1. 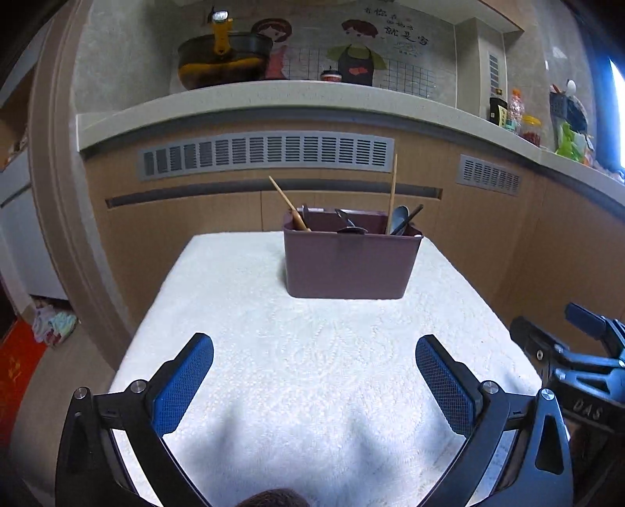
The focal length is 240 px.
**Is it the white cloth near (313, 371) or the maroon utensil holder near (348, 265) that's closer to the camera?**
the white cloth

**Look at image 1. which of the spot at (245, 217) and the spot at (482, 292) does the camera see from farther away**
the spot at (482, 292)

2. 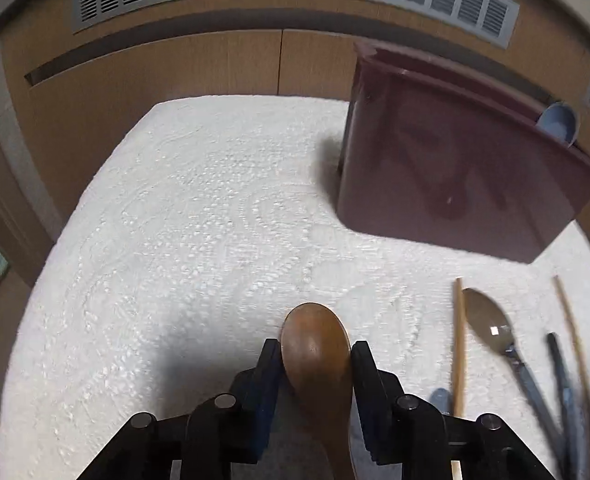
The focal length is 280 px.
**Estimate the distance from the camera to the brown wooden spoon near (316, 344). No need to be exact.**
about 108 millimetres

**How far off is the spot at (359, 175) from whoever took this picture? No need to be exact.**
about 150 millimetres

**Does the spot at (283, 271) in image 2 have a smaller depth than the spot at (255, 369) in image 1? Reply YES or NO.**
YES

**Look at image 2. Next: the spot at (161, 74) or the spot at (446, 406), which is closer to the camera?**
the spot at (446, 406)

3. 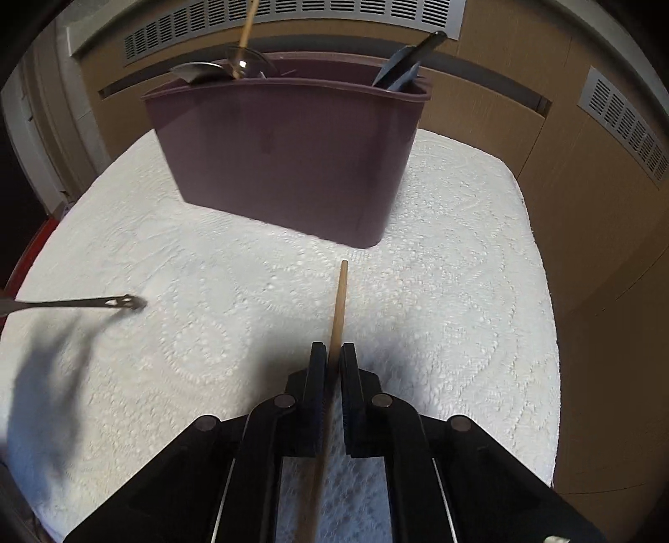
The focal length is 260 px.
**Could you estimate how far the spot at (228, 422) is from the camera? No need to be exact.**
about 72 millimetres

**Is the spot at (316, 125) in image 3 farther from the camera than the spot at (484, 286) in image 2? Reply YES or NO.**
NO

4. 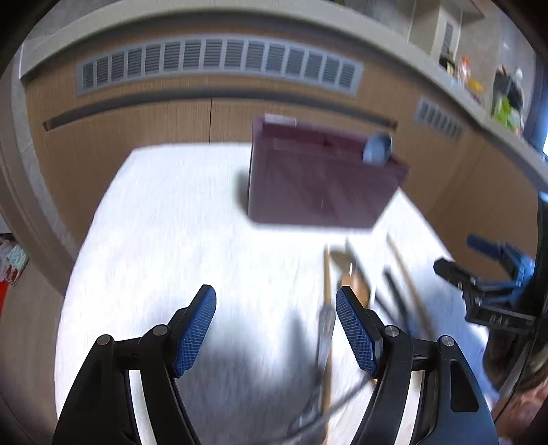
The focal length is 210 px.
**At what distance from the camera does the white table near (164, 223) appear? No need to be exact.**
about 222 millimetres

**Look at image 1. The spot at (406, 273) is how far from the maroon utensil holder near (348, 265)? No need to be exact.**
about 89 millimetres

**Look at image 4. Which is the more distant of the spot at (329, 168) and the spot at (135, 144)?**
the spot at (135, 144)

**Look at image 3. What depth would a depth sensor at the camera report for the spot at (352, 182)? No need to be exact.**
about 127 millimetres

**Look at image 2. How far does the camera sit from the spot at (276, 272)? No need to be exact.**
about 154 millimetres

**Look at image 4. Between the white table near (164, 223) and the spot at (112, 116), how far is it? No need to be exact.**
about 301 millimetres

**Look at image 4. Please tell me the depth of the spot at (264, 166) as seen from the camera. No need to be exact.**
about 189 millimetres

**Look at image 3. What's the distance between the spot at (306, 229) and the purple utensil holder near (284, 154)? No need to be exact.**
about 58 millimetres

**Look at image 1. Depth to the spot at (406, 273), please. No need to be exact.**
about 325 millimetres

